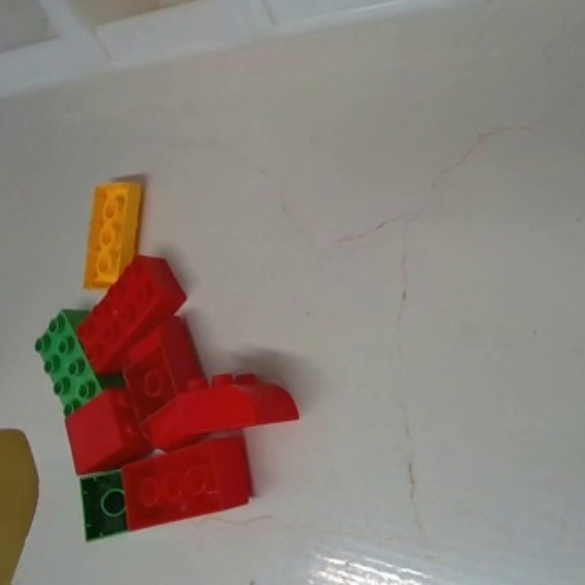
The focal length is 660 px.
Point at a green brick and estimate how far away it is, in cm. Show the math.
Position in the image: (102, 490)
Edges: (100, 474), (106, 536)
Size in pixels = √((106 − 100)² + (536 − 474)²) = 62 px
Physical size ≈ 3.0 cm
Depth = focal length × physical size ÷ size in pixels = 660 × 3.0 ÷ 62 = 31.9 cm
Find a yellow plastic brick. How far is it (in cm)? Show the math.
Position in the image: (116, 201)
Edges: (107, 287), (119, 182)
Size in pixels = √((119 − 107)² + (287 − 182)²) = 106 px
Physical size ≈ 6.2 cm
Depth = focal length × physical size ÷ size in pixels = 660 × 6.2 ÷ 106 = 38.6 cm
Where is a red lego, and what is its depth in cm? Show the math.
Position in the image: (198, 480)
Edges: (178, 450), (193, 515)
Size in pixels = √((193 − 178)² + (515 − 450)²) = 67 px
Physical size ≈ 3.0 cm
Depth = focal length × physical size ÷ size in pixels = 660 × 3.0 ÷ 67 = 29.6 cm
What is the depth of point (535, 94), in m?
0.271
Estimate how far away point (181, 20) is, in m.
0.336
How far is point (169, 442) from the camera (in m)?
0.318
